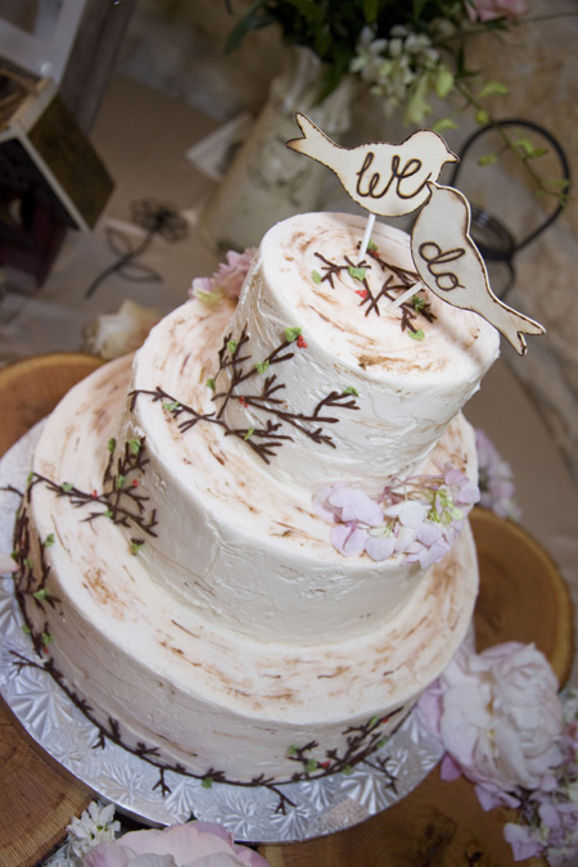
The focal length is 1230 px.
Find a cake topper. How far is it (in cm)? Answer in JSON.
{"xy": [433, 226], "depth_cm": 66.4}
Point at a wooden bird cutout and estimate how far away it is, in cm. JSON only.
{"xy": [461, 265], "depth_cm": 66.0}
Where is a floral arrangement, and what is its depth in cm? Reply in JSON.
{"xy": [400, 516], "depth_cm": 71.7}
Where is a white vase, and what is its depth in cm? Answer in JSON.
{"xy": [274, 163], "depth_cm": 122.0}
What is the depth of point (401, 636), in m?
0.813
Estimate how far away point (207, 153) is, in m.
1.412
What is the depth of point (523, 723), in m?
0.859
